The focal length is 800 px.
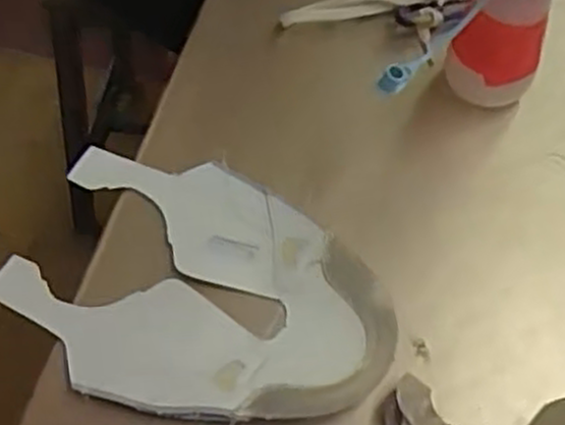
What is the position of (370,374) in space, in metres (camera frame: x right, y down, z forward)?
(0.052, 0.097, 0.488)

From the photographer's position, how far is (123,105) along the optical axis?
61.14 inches

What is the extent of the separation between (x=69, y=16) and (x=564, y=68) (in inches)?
24.61

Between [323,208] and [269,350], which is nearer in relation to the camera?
[269,350]

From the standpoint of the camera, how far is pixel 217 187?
561 mm

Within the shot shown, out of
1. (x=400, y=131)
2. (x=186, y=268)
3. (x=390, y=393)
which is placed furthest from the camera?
(x=400, y=131)

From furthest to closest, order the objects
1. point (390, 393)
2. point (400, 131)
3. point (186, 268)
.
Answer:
point (400, 131), point (186, 268), point (390, 393)

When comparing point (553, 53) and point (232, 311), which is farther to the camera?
point (553, 53)

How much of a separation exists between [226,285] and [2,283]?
0.480 feet

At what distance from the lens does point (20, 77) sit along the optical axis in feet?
4.70

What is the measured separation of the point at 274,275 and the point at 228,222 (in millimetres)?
51

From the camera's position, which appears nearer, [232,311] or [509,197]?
[232,311]

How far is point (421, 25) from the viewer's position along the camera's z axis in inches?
25.23

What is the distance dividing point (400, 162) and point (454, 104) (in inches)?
2.47

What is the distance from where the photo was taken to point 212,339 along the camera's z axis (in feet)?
1.66

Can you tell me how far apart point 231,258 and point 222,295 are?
0.093 feet

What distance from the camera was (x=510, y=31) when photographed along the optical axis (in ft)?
1.81

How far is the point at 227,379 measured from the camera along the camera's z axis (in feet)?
1.61

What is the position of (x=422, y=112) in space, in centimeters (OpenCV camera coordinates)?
(10.5, -7.5, 60.5)

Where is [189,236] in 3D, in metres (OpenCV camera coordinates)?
(-0.064, 0.017, 0.552)

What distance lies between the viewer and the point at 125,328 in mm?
510

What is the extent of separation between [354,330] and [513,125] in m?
0.20

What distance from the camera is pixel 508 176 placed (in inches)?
22.79
